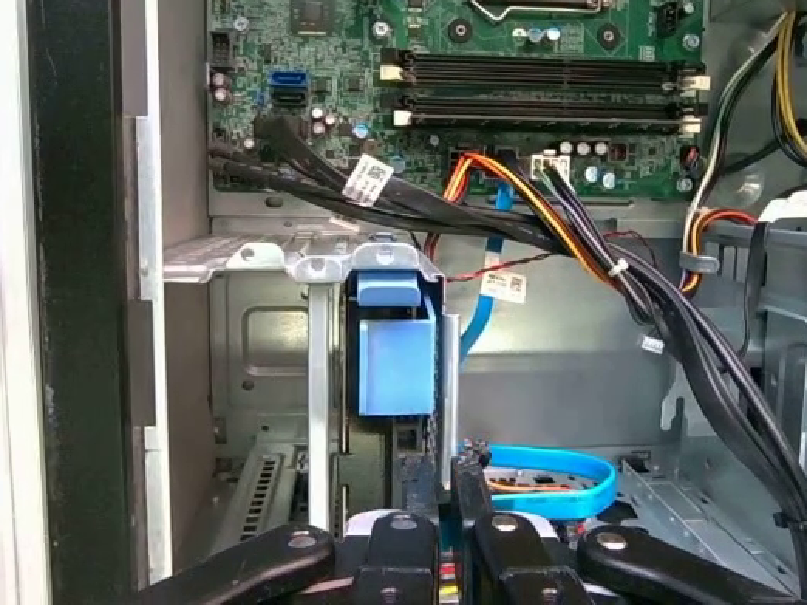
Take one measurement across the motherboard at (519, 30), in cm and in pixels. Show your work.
Real size ≈ 24.1 cm
Edges: (211, 30), (701, 30)
Size in the image = 701 - 211 = 490 px
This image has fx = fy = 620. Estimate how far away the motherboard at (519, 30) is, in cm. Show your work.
Distance from the camera = focal length · real size / size in the image = 620 · 24.1 / 490 = 30.5 cm
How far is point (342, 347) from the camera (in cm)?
17.0
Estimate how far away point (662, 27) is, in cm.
30.1
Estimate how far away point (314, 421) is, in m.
0.169
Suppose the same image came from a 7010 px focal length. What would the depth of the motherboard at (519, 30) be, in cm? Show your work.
Distance from the camera = focal length · real size / size in the image = 7010 · 24.1 / 490 = 344.8 cm
